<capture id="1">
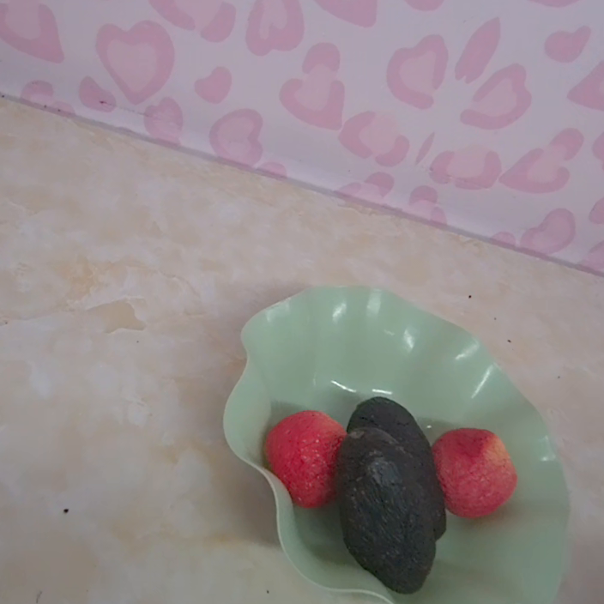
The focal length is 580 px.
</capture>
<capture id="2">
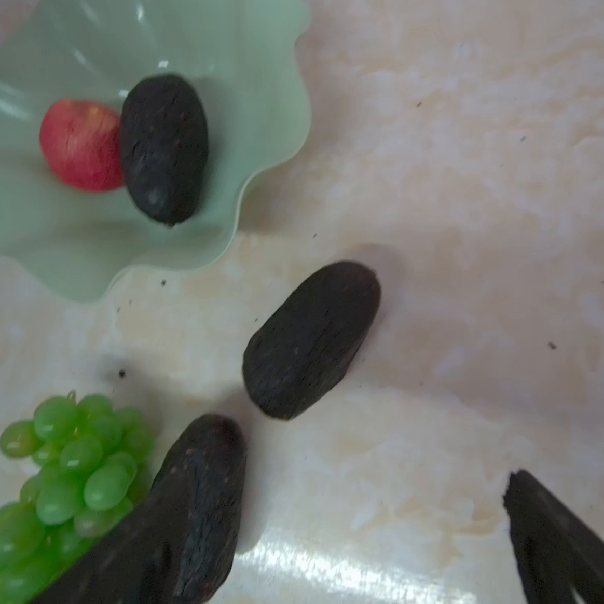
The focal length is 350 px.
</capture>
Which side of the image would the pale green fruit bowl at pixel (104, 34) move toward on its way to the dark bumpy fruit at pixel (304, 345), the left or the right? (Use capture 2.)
right
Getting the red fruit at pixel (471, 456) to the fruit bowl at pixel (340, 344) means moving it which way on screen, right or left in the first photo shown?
left
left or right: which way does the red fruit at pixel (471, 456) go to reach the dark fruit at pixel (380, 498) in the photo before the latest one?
left
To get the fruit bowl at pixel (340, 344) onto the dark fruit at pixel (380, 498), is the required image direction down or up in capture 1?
down
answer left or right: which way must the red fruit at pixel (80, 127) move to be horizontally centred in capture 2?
right
